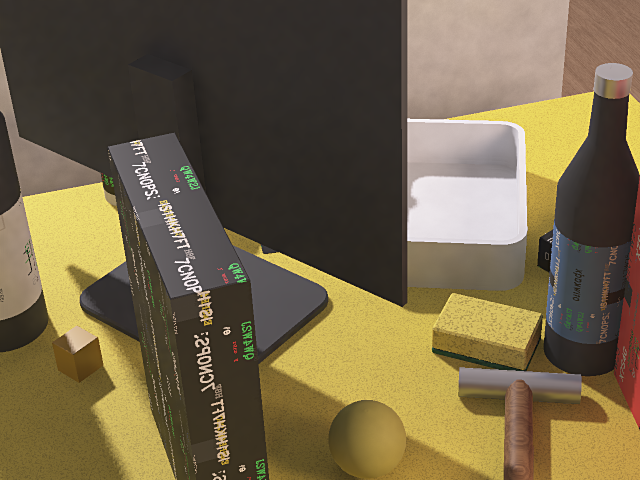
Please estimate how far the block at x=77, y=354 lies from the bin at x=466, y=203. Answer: 18.9 in.
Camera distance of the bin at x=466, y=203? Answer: 54.7 in.
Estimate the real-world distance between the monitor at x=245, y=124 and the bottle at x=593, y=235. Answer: 12.5 in.
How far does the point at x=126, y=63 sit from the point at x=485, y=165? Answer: 19.3 in.
